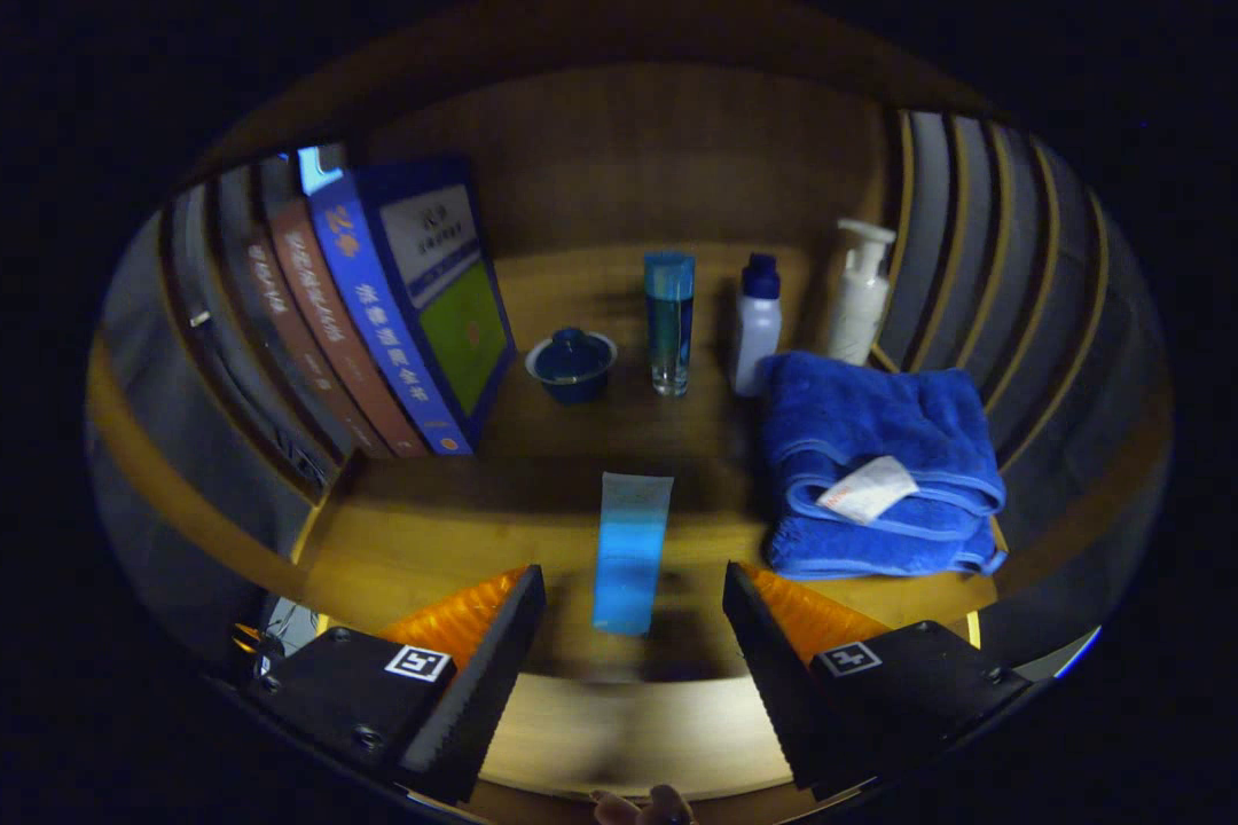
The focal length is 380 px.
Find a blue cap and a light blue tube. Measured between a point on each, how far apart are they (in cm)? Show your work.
Blue cap: at (760, 276), depth ≈ 22.8 cm
Light blue tube: at (633, 494), depth ≈ 23.9 cm
Offset across the image ≈ 18.9 cm
Depth offset = 23.9 − 22.8 = 1.1 cm
Distance = √(offset across the image² + depth offset²) = √(18.9² + 1.1²) = 18.9 cm
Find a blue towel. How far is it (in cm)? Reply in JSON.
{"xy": [852, 414], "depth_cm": 18.3}
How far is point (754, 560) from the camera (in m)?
0.199
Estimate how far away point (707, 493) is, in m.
0.239
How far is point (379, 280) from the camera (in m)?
0.170
